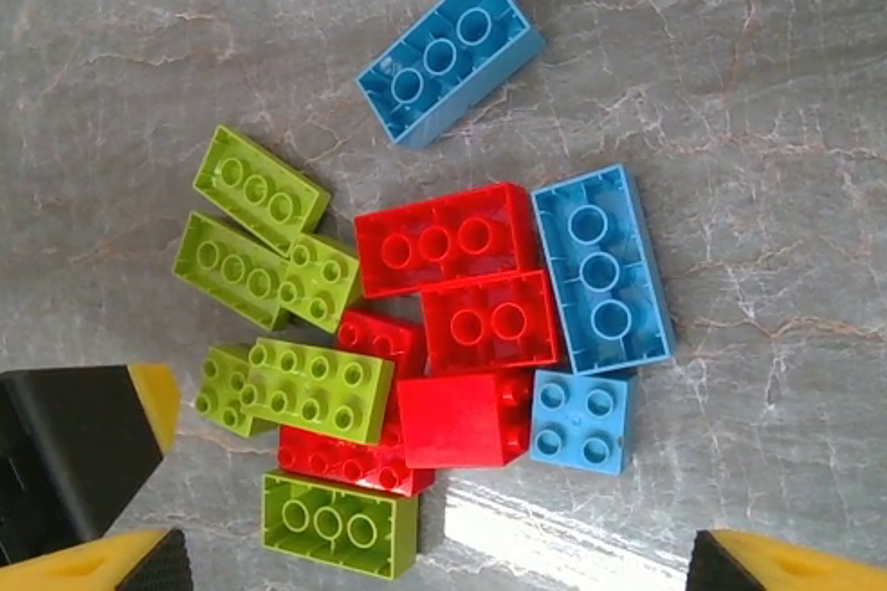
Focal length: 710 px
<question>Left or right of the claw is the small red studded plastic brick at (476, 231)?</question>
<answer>right</answer>
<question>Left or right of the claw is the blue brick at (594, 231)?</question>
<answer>right</answer>
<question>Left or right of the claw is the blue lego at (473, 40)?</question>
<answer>right</answer>
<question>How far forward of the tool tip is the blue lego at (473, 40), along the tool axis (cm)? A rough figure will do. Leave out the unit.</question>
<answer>20</answer>
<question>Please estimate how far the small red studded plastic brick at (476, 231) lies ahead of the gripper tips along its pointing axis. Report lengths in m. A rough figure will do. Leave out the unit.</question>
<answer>0.17</answer>
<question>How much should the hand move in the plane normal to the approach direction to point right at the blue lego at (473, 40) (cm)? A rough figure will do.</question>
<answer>1 to the right and 4 up</answer>
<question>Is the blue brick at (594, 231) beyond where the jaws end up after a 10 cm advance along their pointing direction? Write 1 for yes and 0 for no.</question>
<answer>1</answer>
